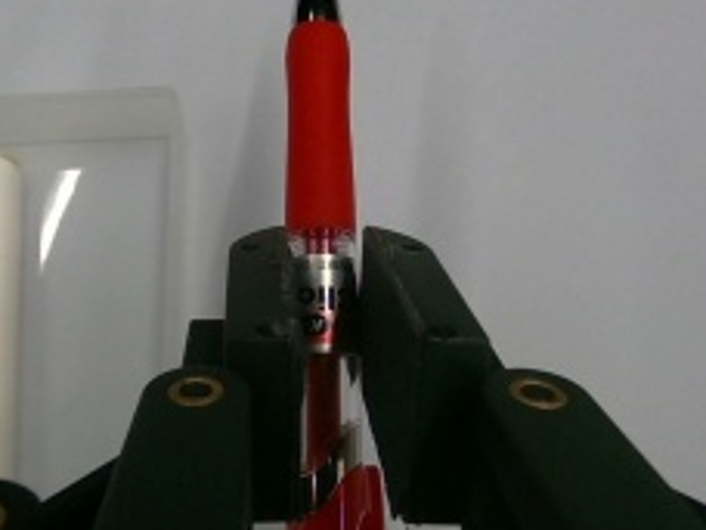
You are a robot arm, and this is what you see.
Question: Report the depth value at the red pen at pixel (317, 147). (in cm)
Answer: Somewhere near 9.4 centimeters.

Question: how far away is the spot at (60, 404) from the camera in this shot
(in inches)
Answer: Around 5.9 inches.

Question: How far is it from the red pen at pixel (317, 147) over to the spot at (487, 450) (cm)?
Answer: ~4.6 centimeters

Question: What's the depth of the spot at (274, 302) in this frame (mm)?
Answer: I'd estimate 78 millimeters.

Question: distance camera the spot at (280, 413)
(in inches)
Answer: Maybe 2.9 inches.

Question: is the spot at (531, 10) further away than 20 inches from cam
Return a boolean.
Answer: False

